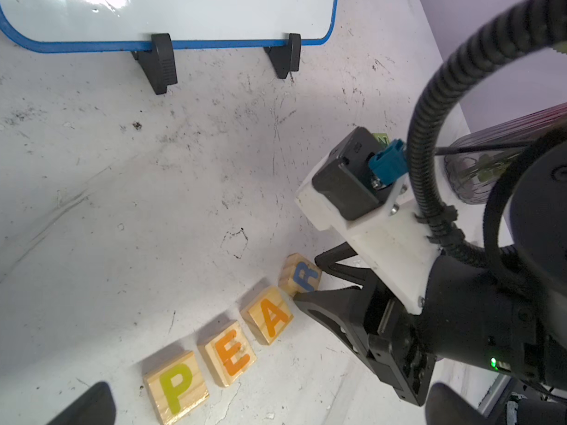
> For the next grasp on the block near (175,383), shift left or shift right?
left
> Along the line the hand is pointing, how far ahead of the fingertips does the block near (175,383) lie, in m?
0.063
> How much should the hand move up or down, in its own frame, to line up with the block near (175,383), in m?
down by 0.075
